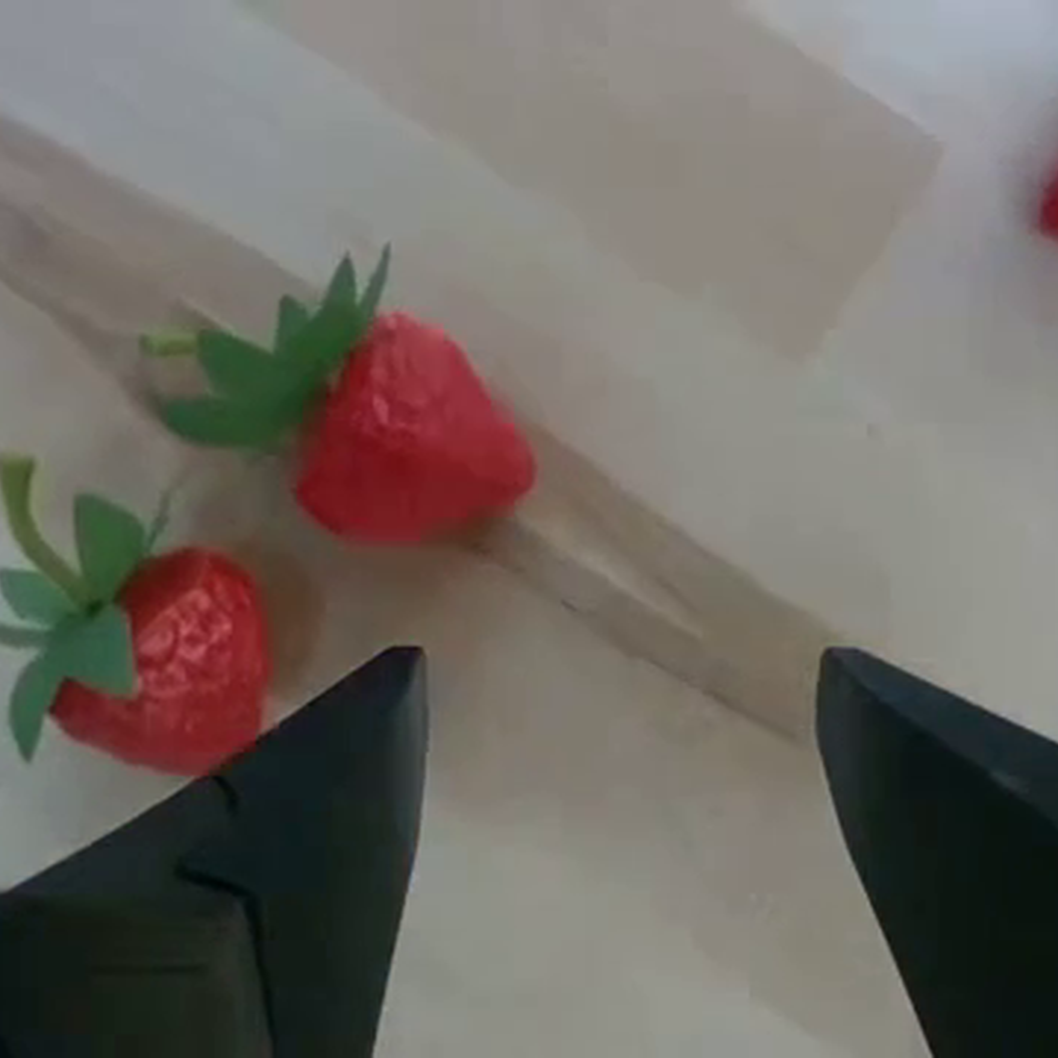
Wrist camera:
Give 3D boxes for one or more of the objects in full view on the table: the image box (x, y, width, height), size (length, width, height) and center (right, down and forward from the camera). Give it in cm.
1. red strawberry: [147, 250, 388, 294], [5.4, 3.3, 2.8], [-2.5, -1.8, 13.8] cm

